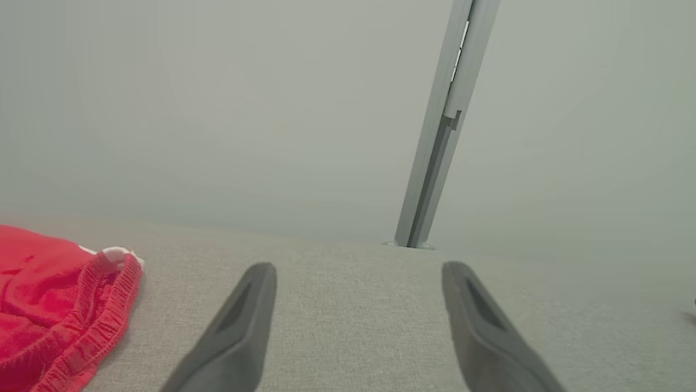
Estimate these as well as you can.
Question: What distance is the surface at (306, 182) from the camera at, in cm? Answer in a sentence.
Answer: The surface at (306, 182) has a depth from the camera of 73.1 cm.

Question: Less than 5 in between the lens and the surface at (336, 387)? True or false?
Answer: false

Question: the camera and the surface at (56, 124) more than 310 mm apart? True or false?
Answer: true

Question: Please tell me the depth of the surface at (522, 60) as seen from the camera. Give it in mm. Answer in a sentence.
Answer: From the lens, the surface at (522, 60) is about 719 mm away.

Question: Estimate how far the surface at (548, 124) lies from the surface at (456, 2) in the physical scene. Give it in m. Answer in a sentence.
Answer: The actual distance between the surface at (456, 2) and the surface at (548, 124) is close to 0.276 m.

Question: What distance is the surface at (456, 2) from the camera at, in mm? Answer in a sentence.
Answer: Measured from the camera, the surface at (456, 2) is 667 mm away.

